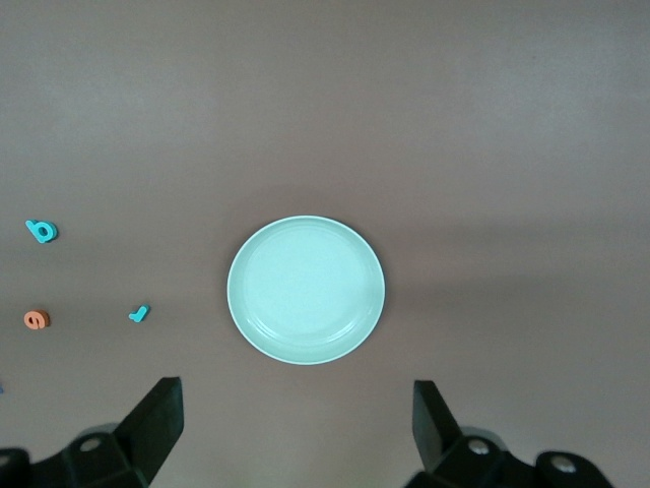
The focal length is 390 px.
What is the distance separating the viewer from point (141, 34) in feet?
1.448

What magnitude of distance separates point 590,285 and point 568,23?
328 millimetres

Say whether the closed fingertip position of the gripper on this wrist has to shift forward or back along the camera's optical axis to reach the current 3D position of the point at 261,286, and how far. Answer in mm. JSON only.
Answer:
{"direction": "forward", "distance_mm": 346}

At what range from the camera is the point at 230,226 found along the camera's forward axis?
0.495m

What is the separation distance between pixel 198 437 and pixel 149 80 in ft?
1.587

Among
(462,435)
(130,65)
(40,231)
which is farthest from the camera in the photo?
(40,231)

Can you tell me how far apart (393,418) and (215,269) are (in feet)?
1.082

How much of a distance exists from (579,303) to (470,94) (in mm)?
318

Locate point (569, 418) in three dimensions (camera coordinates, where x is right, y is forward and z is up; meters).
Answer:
(0.356, 0.573, -0.254)

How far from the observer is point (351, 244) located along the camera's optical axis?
49.6 centimetres

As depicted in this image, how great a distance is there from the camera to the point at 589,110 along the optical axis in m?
0.475

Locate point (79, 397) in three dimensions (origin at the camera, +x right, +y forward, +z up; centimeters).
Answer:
(-34.8, 54.6, -21.2)

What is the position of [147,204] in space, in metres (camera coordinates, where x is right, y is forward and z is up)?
(-0.223, 0.486, 0.051)

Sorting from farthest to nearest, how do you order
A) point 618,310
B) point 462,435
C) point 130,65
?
point 618,310, point 130,65, point 462,435

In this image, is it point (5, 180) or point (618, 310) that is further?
point (618, 310)

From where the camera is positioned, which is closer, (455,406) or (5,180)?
(5,180)

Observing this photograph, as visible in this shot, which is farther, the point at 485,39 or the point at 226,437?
the point at 226,437

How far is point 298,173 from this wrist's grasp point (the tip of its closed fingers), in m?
0.352

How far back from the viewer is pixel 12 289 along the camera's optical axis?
0.506 m

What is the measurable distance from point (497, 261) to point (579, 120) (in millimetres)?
198

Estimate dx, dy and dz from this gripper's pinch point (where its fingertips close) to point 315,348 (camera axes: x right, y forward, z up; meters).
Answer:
(-0.006, 0.362, -0.077)

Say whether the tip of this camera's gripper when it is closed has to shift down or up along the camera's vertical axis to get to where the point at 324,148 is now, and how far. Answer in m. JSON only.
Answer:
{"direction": "up", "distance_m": 0.177}

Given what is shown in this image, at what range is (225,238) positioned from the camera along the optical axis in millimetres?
499

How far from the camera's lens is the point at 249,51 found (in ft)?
1.473

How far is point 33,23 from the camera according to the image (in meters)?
0.436

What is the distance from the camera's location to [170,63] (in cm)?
44.9

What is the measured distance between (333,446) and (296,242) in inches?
12.36
